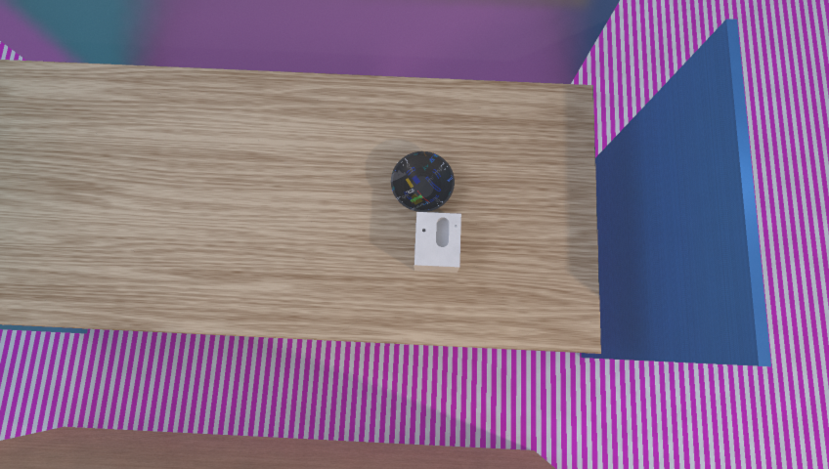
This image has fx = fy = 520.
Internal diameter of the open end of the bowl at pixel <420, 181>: 12.6 centimetres
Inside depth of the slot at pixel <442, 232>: 2.1 centimetres
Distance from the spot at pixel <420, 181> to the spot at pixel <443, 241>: 16.0 centimetres
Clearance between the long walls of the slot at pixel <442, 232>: 2.6 centimetres
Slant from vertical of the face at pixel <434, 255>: 90°
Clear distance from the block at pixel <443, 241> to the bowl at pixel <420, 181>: 0.8 centimetres
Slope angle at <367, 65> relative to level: 90°
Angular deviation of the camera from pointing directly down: 13°
